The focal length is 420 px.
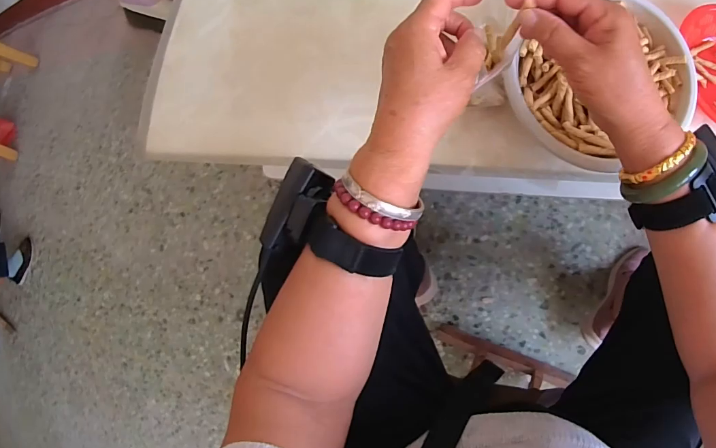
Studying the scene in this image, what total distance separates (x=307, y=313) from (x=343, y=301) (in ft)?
0.087

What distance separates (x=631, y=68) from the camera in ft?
0.670

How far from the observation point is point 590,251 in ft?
2.559

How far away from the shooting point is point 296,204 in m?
0.297

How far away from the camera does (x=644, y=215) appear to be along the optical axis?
0.249 metres

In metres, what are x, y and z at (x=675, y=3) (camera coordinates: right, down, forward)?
(0.376, -0.274, 0.352)

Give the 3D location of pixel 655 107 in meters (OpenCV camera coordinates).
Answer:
(0.184, -0.072, 0.207)

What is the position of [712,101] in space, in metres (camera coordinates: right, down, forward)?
(0.397, -0.135, 0.335)

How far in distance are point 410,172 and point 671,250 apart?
194 millimetres

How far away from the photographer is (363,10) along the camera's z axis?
18.38 inches

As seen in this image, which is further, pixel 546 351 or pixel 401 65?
pixel 546 351

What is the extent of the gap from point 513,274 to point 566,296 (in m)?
0.123

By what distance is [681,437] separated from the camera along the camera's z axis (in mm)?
281

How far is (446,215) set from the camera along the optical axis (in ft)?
2.779

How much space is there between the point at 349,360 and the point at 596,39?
0.283m

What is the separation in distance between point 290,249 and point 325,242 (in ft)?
0.129

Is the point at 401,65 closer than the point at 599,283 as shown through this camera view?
Yes

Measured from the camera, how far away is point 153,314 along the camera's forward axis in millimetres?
1034

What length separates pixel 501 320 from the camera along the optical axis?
32.35 inches

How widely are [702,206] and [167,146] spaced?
593mm
